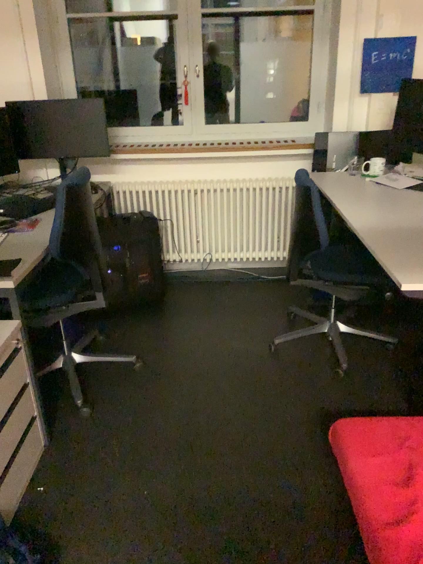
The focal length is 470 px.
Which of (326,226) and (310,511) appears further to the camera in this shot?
(326,226)

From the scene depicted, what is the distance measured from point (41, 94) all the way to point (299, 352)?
7.27ft

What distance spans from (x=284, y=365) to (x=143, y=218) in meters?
1.27

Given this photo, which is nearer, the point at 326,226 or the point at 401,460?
the point at 401,460

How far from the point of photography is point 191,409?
7.07ft

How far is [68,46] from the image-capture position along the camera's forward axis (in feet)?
10.6

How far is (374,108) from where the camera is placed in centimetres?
284

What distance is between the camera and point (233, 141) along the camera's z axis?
3215 millimetres

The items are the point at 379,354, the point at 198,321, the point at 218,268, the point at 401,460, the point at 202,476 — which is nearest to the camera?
the point at 401,460

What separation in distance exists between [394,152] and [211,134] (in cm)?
121

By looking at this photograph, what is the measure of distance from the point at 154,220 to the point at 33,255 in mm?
1234

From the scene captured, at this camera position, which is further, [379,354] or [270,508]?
[379,354]

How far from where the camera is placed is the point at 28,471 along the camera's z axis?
1751 millimetres

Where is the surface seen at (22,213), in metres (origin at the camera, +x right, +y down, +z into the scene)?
(-0.94, -0.31, 2.34)

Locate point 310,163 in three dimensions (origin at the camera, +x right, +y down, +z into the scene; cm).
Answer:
(61, -69, 287)

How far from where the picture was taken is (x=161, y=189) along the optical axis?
3.32 metres

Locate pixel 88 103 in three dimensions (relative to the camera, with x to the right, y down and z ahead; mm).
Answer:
(-720, -1013, 2756)

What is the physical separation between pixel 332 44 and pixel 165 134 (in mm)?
1215

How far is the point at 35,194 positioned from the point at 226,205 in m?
1.39

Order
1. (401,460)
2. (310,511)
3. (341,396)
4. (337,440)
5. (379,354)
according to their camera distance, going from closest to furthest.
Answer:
(401,460) < (337,440) < (310,511) < (341,396) < (379,354)

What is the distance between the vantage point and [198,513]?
5.39 ft

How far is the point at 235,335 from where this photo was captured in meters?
2.74

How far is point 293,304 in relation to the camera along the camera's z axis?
10.1 feet
